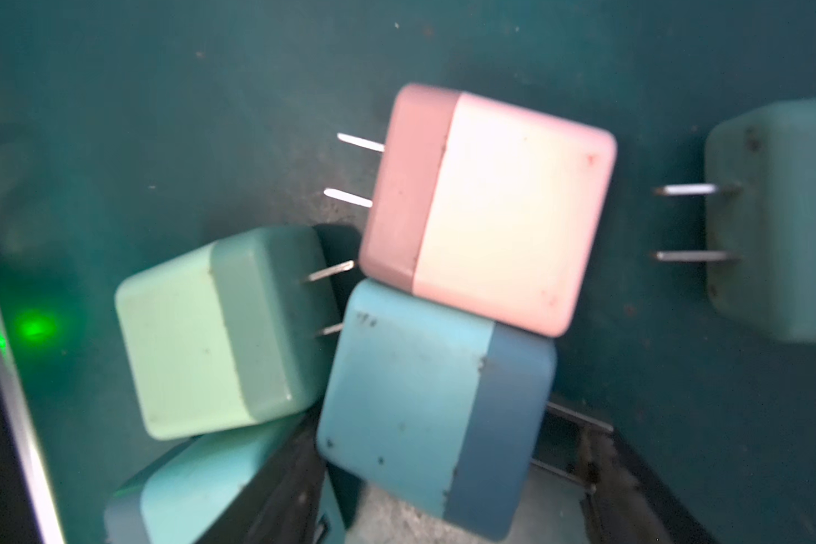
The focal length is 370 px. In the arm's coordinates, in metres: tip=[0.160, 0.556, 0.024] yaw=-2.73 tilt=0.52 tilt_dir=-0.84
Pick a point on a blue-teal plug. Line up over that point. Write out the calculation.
Blue-teal plug: at (426, 402)
Spot straight below the gripper: (460, 445)
Error right in the image ≈ -0.004 m
Error up in the image ≈ 0.017 m
Image right, in the arm's axes = (cos(yaw), sin(yaw)) = (cos(-2.73), sin(-2.73)) = (-0.916, -0.400)
Image up, in the arm's axes = (-sin(yaw), cos(yaw)) = (0.400, -0.916)
Move = error right × image right + error up × image up = -0.004 × (-0.916, -0.400) + 0.017 × (0.400, -0.916) = (0.010, -0.014) m
Target = tip + move = (0.160, 0.556) + (0.010, -0.014) = (0.170, 0.542) m
Distance to move = √(0.010² + (-0.014)²) = 0.017 m
Lined up already (within 0.02 m)? 0.017 < 0.02, so yes
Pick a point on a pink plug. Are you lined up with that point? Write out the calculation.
Pink plug: at (495, 212)
Spot straight below the gripper: (460, 445)
Error right in the image ≈ 0.009 m
Error up in the image ≈ 0.054 m
Image right, in the arm's axes = (cos(yaw), sin(yaw)) = (cos(-2.73), sin(-2.73)) = (-0.916, -0.400)
Image up, in the arm's axes = (-sin(yaw), cos(yaw)) = (0.400, -0.916)
Move = error right × image right + error up × image up = 0.009 × (-0.916, -0.400) + 0.054 × (0.400, -0.916) = (0.013, -0.053) m
Target = tip + move = (0.160, 0.556) + (0.013, -0.053) = (0.173, 0.503) m
Distance to move = √(0.013² + (-0.053)²) = 0.055 m
Lined up (within 0.02 m)? 0.055 ≥ 0.02, so no
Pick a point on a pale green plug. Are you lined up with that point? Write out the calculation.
Pale green plug: at (209, 333)
Spot straight below the gripper: (460, 445)
Error right in the image ≈ -0.058 m
Error up in the image ≈ 0.027 m
Image right, in the arm's axes = (cos(yaw), sin(yaw)) = (cos(-2.73), sin(-2.73)) = (-0.916, -0.400)
Image up, in the arm's axes = (-sin(yaw), cos(yaw)) = (0.400, -0.916)
Move = error right × image right + error up × image up = -0.058 × (-0.916, -0.400) + 0.027 × (0.400, -0.916) = (0.064, -0.002) m
Target = tip + move = (0.160, 0.556) + (0.064, -0.002) = (0.224, 0.554) m
Distance to move = √(0.064² + (-0.002)²) = 0.064 m
Lined up (within 0.02 m)? 0.064 ≥ 0.02, so no
